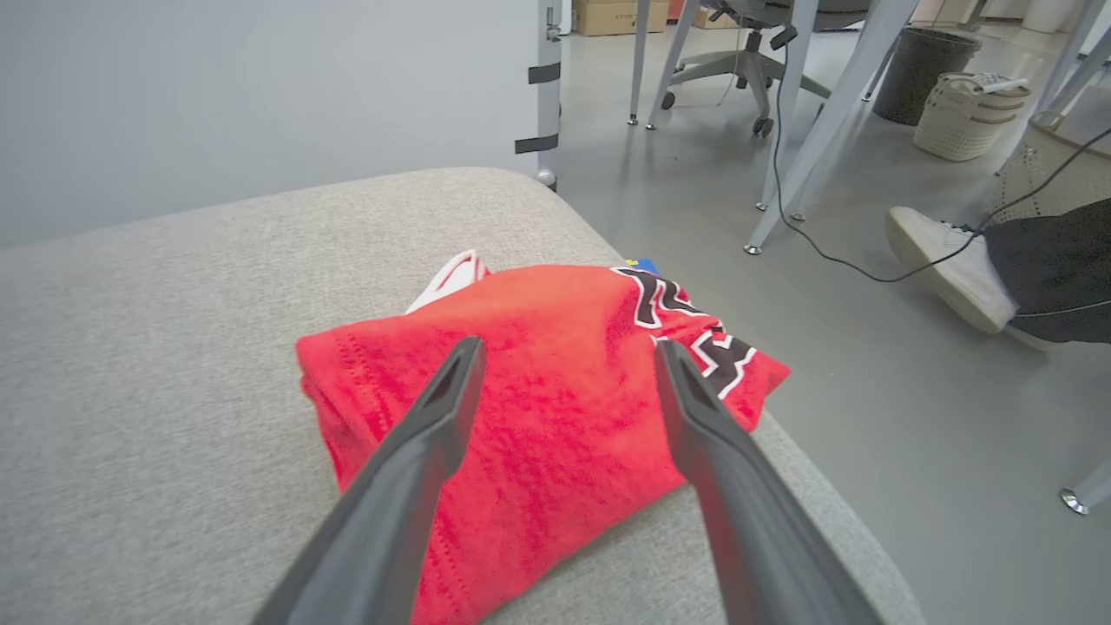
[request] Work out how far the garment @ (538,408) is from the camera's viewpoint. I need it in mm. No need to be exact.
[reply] 168 millimeters
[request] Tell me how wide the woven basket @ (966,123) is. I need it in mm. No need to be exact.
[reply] 270 millimeters
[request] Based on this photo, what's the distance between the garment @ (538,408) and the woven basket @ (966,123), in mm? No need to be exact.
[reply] 2137 millimeters
